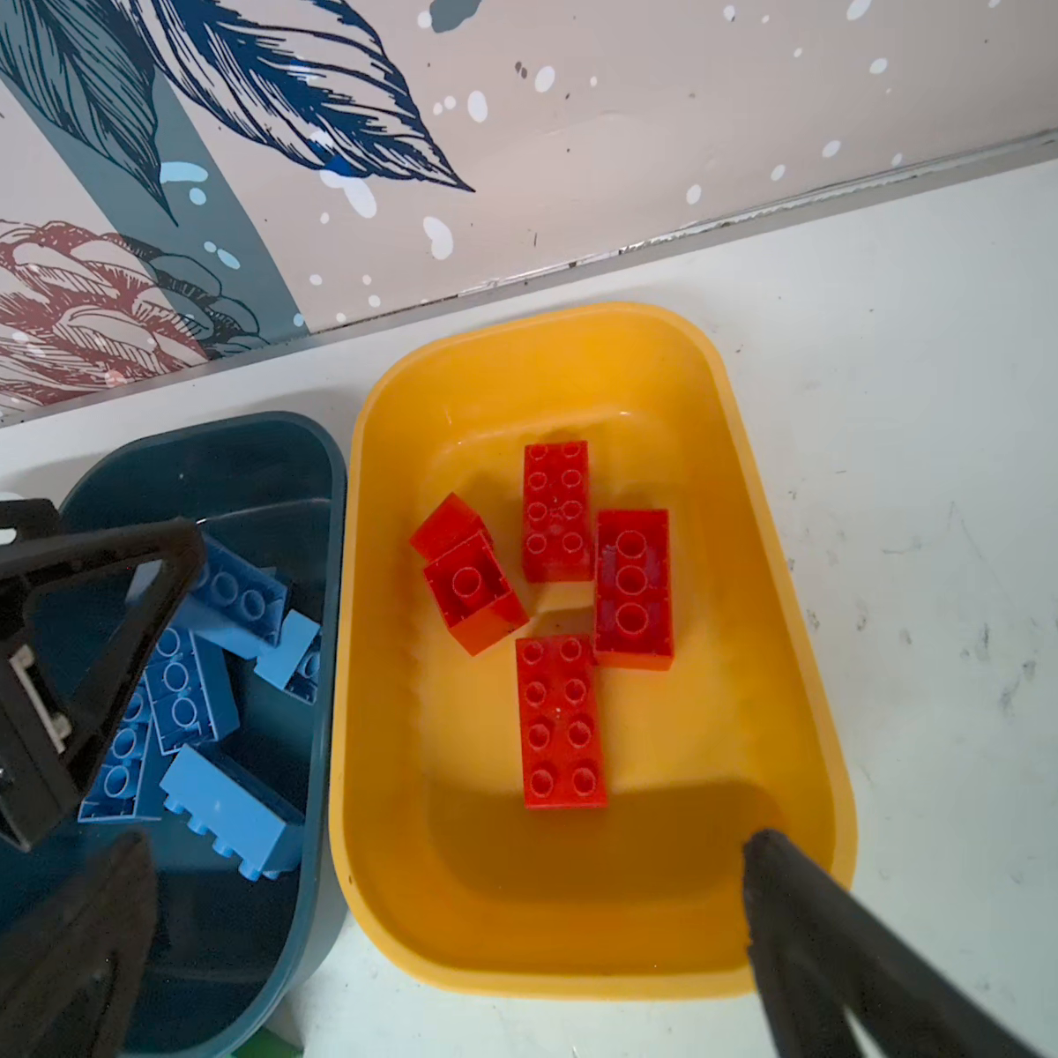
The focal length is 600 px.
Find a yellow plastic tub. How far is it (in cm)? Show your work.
Position in the image: (513, 901)
Edge pixels: (593, 307), (593, 997)
Apparent size = 997 − 307 = 690 px
True size ≈ 24.6 cm
Depth = focal length × true size / apparent size = 600 × 24.6 / 690 = 21.4 cm
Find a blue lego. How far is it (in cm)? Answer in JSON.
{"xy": [231, 806], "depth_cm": 24.9}
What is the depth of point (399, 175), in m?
0.364
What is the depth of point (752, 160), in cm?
36.1
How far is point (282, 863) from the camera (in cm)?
24.7
